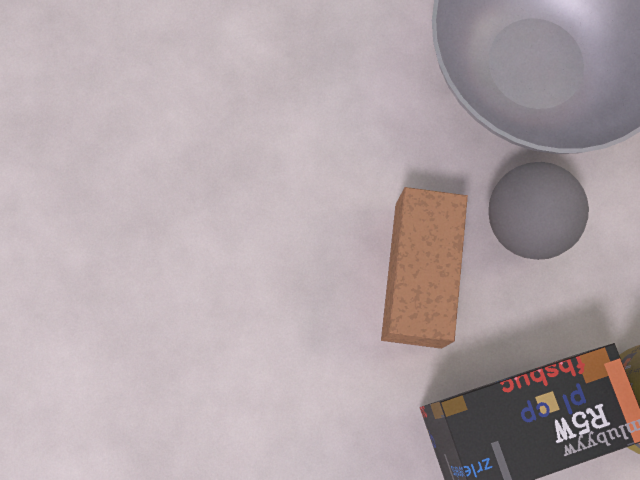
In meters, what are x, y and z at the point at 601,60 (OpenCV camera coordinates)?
(0.209, -0.133, 0.694)

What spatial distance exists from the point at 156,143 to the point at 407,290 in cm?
21.0

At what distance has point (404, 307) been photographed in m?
0.604

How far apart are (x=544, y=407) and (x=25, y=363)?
34.0cm

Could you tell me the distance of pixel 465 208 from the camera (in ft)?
2.037

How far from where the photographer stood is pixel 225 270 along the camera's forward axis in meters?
0.650

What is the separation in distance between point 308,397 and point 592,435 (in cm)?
18.7

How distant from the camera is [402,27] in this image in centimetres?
69.8

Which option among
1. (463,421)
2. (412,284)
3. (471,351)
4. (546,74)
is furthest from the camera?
(546,74)

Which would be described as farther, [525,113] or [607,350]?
[525,113]

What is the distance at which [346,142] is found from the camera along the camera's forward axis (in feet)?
2.216

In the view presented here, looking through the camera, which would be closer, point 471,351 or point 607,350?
point 607,350

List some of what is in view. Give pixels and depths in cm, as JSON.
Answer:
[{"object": "ball", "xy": [538, 210], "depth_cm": 60.5}]

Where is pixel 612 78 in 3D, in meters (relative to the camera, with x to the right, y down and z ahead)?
(0.215, -0.118, 0.685)

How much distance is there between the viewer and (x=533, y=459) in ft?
1.831

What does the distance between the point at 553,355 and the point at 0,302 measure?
1.255 feet

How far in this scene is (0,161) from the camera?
658 mm

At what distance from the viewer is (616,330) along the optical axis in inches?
25.85
